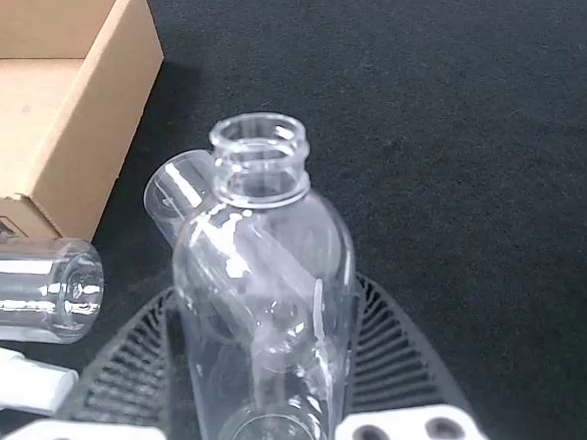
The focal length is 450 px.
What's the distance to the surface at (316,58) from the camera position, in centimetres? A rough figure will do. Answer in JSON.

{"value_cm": 26}

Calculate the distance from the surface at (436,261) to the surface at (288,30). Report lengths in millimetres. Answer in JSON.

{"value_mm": 167}

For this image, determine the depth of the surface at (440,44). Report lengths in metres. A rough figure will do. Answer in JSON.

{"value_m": 0.26}

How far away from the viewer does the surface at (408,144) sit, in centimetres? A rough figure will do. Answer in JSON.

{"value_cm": 22}

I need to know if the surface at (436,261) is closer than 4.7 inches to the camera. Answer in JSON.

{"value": false}

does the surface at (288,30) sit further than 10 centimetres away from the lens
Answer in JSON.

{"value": true}

